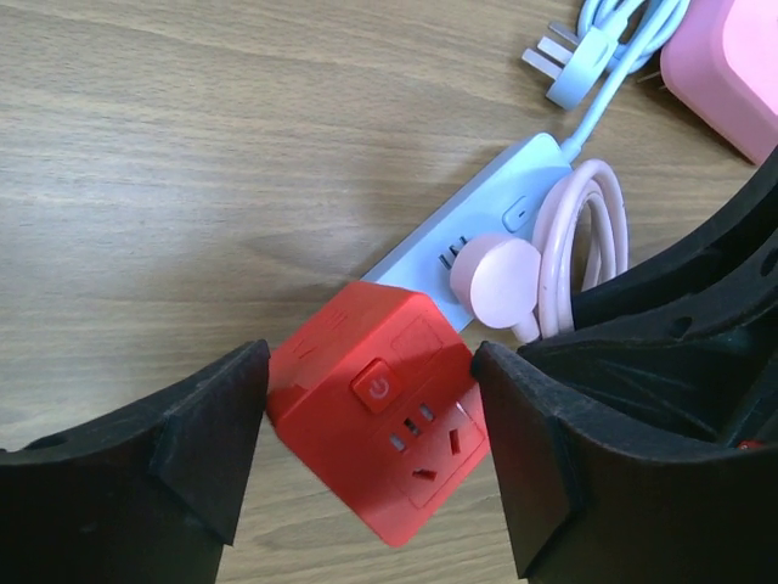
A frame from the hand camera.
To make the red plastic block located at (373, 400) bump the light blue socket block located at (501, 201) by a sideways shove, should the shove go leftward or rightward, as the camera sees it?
Rightward
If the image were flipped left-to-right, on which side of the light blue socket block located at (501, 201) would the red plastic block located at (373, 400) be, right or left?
Right
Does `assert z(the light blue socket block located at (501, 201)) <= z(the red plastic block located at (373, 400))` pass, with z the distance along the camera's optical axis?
No
